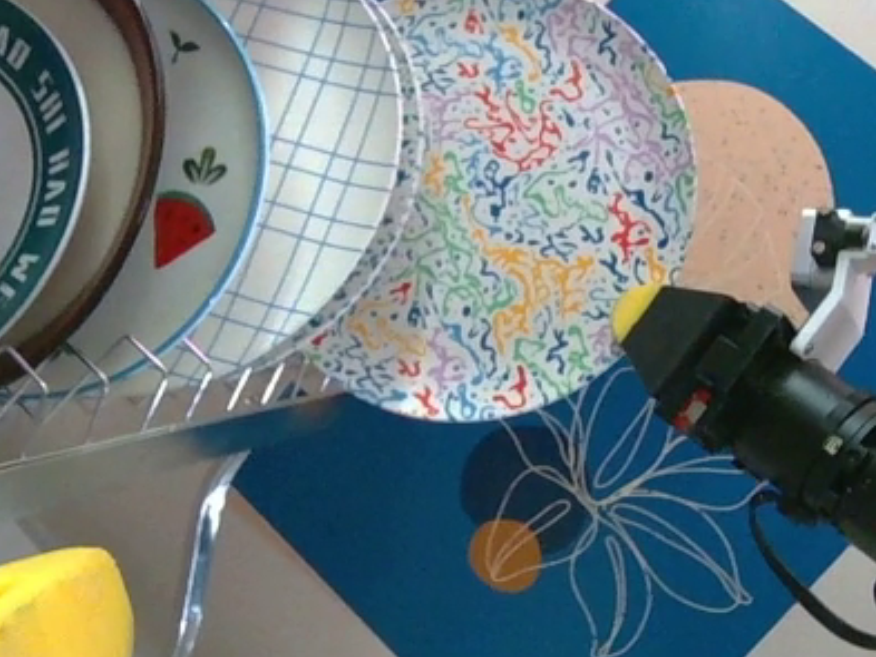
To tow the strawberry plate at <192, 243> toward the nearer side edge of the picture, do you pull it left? Yes.
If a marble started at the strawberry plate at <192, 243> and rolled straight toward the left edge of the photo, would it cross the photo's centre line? No.
